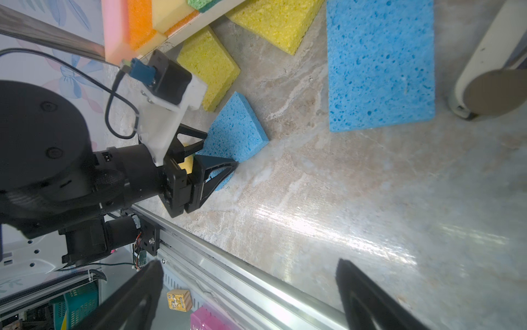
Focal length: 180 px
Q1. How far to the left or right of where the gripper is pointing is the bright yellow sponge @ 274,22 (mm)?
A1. About 23 millimetres right, I think.

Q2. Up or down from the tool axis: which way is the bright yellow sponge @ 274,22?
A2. Move the gripper up.

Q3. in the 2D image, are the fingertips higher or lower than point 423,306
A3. In the 2D image, the fingertips appear higher than point 423,306.

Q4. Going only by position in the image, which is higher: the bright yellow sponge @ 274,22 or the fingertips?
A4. The bright yellow sponge @ 274,22 is higher in the image.

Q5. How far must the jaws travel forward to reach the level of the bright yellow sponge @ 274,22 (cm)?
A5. Something like 19.5 centimetres.

